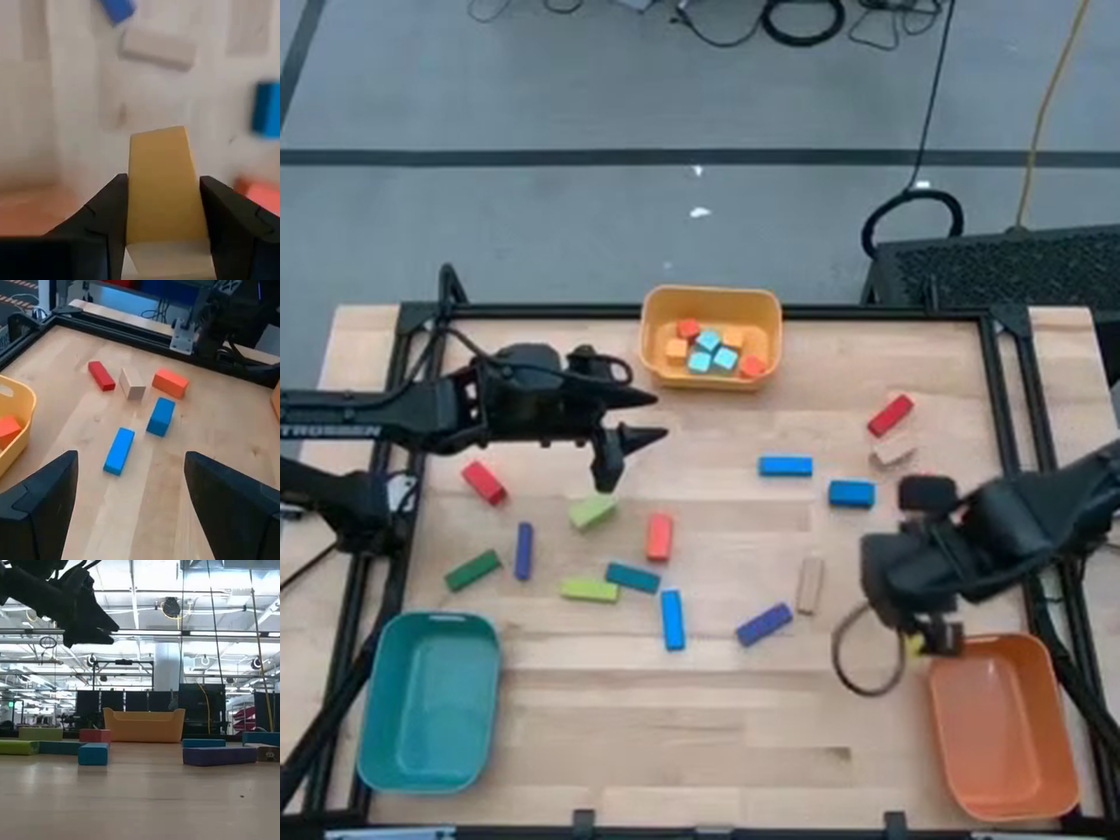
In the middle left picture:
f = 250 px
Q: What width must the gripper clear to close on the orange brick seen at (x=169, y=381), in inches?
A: 1.6 inches
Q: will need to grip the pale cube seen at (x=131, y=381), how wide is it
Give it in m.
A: 0.040 metres
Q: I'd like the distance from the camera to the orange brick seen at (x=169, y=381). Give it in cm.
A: 47.1 centimetres
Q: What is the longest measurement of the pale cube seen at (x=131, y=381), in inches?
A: 2.8 inches
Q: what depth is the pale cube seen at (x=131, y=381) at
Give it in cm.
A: 45.0 centimetres
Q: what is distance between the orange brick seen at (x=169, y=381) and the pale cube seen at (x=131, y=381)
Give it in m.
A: 0.076 metres
